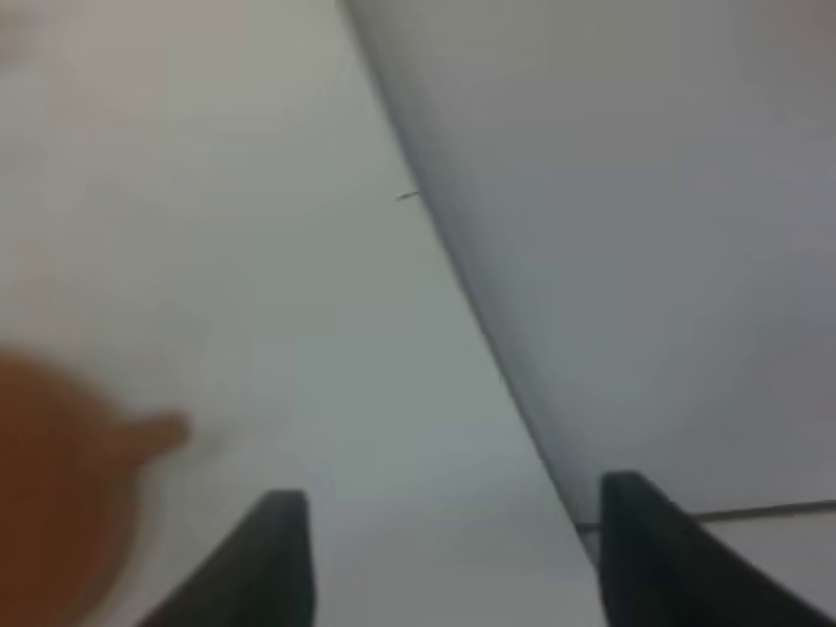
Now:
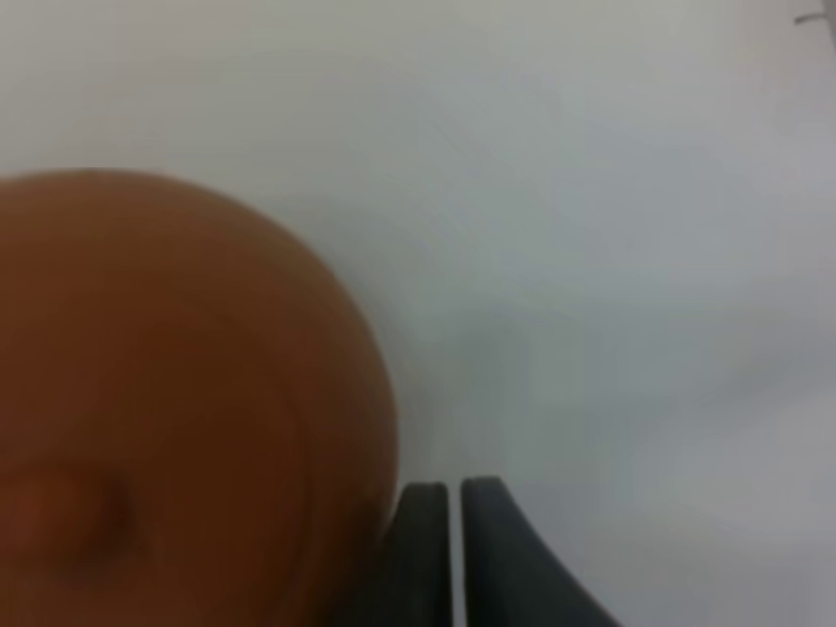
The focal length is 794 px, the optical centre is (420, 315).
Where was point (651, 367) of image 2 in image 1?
[315, 405]
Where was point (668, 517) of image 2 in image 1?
[337, 495]
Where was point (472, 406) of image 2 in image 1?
[197, 442]
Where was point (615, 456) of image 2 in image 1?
[297, 461]
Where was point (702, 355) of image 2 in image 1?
[349, 394]
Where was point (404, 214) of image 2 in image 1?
[141, 334]
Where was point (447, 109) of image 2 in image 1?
[164, 269]
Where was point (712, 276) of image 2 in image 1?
[351, 346]
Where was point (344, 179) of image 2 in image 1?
[100, 318]
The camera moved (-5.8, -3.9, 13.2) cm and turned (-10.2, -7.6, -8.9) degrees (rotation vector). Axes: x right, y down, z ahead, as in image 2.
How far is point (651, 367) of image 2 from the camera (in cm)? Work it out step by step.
In image 1: (315, 405)
Lens distortion: small
Corrected for the turn = (315, 405) rotated by (10.2, 7.6, 8.9) degrees = (419, 254)
Shift in x = 419 - 651 = -232 px
Pixels from centre = 419 - 420 = -1 px
Depth = (focal length * move right - pixels from centre * move ahead) / shift = (794 * (-5.8) - (-1) * 13.2) / (-232) = (-4605.2 - (-13.2)) / (-232) = -4592 / (-232) = 19.8 cm
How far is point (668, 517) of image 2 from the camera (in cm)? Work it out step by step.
In image 1: (337, 495)
Lens distortion: small
Corrected for the turn = (337, 495) rotated by (10.2, 7.6, 8.9) degrees = (428, 344)
Shift in x = 428 - 668 = -240 px
Pixels from centre = 428 - 420 = 8 px
Depth = (focal length * move right - pixels from centre * move ahead) / shift = (794 * (-5.8) - 8 * 13.2) / (-240) = (-4605.2 - 105.6) / (-240) = -4710.8 / (-240) = 19.6 cm
